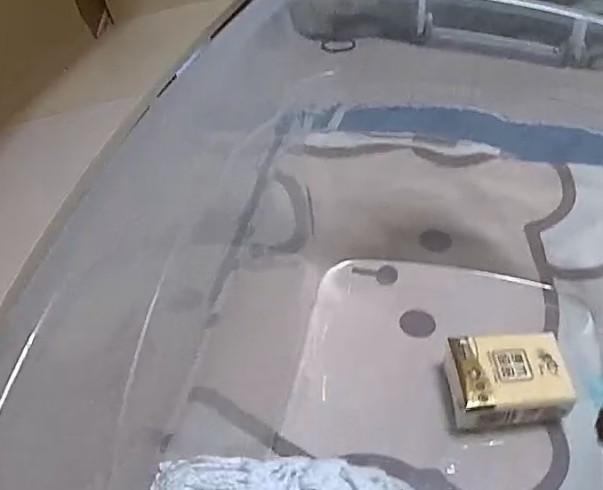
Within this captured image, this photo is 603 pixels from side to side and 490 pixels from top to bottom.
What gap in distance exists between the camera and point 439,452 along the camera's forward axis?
29.3 cm

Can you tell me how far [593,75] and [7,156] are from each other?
0.630 meters

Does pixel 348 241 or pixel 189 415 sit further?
pixel 348 241

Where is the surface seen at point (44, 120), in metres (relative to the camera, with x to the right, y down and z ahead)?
(-0.340, -0.185, 0.670)

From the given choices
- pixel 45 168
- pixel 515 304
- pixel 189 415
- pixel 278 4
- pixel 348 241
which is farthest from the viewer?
pixel 45 168

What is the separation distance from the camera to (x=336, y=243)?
42.7cm

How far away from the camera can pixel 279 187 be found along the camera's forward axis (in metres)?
0.461

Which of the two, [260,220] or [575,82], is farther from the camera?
[260,220]

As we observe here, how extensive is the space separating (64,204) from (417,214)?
0.330 metres

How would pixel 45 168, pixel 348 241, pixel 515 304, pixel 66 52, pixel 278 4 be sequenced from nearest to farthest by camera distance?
pixel 278 4
pixel 515 304
pixel 348 241
pixel 45 168
pixel 66 52

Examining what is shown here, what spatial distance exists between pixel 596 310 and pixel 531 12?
0.220 metres

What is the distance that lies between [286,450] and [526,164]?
321 millimetres

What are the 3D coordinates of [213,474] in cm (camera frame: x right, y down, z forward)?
(-1.8, 4.4, 10.0)

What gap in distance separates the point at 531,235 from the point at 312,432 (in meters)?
0.245

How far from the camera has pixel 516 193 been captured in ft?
1.444

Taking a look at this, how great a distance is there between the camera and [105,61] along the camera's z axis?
775mm

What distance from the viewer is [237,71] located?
247mm

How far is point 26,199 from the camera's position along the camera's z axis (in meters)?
0.527

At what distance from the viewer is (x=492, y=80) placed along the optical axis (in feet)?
1.032

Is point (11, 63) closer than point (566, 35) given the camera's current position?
No

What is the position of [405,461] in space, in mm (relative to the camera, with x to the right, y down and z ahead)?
(60, 122, 292)

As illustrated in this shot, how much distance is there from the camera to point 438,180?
0.452 metres

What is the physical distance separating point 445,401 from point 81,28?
86.5 centimetres
